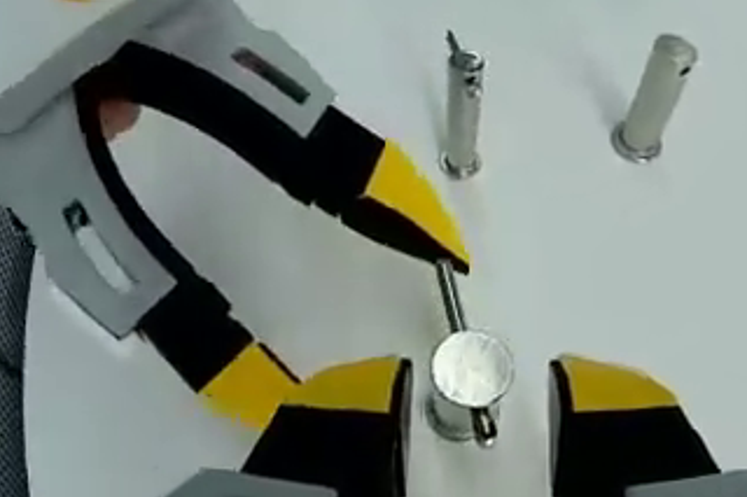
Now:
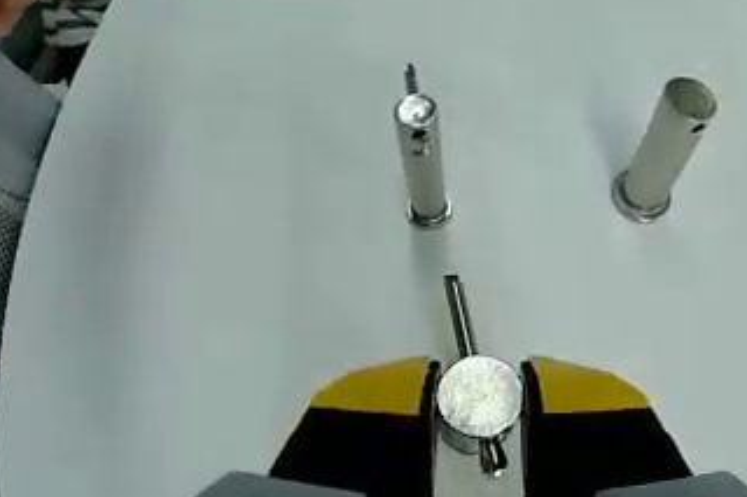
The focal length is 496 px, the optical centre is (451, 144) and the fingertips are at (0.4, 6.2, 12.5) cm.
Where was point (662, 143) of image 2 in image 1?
[655, 89]
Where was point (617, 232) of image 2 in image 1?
[617, 170]
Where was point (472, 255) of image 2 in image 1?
[495, 198]
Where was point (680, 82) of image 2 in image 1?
[666, 38]
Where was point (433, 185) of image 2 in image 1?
[467, 136]
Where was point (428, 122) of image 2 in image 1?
[477, 73]
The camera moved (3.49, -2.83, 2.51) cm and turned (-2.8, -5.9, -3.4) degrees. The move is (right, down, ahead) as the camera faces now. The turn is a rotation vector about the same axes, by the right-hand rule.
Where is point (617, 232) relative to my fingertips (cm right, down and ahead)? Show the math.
Match in image 1: (617, 170)
Lens distortion: small
Corrected for the turn = (617, 170) rotated by (2.8, 5.9, 3.4) degrees = (674, 158)
Parallax in y = 158 − 232 = -74 px
Pixels from centre = 158 − 144 = 14 px
Depth = (focal length × move down − pixels from centre × move ahead) ÷ parallax = (496 × (-2.83) − 14 × 2.51) ÷ (-74) = (-1403.68 − 35.14) ÷ (-74) = -1438.82 ÷ (-74) = 19.4 cm
Right of the camera ≈ 6.9 cm
Down from the camera ≈ 3.6 cm
From the fingertips = (right, down, depth) − fingertips = (6.9, 3.6, 19.4) − (0.4, 6.2, 12.5) = (6.5, -2.6, 6.9) cm
Between the fingers? no
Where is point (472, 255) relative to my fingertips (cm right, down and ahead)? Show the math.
Match in image 1: (495, 198)
Lens distortion: small
Corrected for the turn = (495, 198) rotated by (2.8, 5.9, 3.4) degrees = (544, 178)
Parallax in y = 178 − 255 = -77 px
Pixels from centre = 178 − 144 = 34 px
Depth = (focal length × move down − pixels from centre × move ahead) ÷ parallax = (496 × (-2.83) − 34 × 2.51) ÷ (-77) = (-1403.68 − 85.34) ÷ (-77) = -1489.02 ÷ (-77) = 19.3 cm
Right of the camera = (x − centre x) × depth ÷ focal length = (472 − 451) × 19.3 ÷ 496 = 0.8 cm
Down from the camera = (y − centre y) × depth ÷ focal length = (255 − 144) × 19.3 ÷ 496 = 4.3 cm
From the fingertips = (right, down, depth) − fingertips = (0.8, 4.3, 19.3) − (0.4, 6.2, 12.5) = (0.4, -1.9, 6.8) cm
Between the fingers? no
